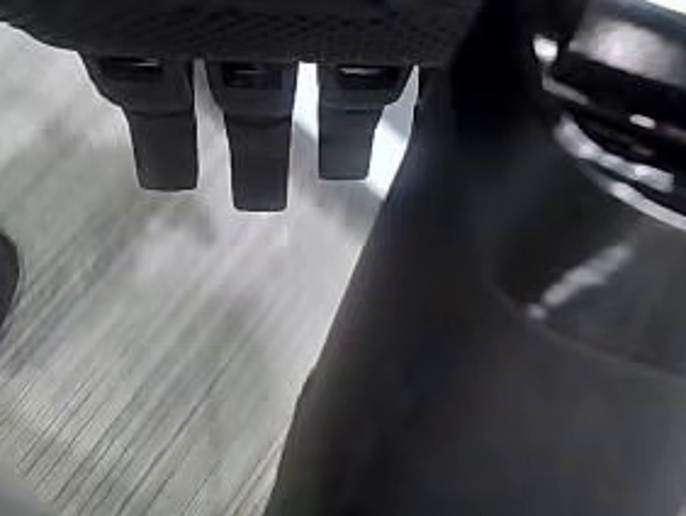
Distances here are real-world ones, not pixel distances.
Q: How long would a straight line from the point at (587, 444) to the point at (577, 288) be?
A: 1.9 centimetres
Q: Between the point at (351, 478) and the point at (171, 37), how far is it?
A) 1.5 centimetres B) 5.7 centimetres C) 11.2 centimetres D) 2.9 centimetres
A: B) 5.7 centimetres
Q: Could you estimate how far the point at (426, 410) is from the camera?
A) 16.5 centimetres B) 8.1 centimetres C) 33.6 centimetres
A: B) 8.1 centimetres
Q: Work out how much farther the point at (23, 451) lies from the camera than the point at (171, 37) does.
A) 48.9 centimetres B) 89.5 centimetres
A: A) 48.9 centimetres
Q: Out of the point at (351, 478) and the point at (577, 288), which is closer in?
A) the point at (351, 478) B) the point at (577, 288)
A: B) the point at (577, 288)
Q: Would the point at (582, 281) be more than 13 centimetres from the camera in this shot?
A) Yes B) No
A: B) No
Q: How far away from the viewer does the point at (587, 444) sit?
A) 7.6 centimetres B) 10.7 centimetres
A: A) 7.6 centimetres
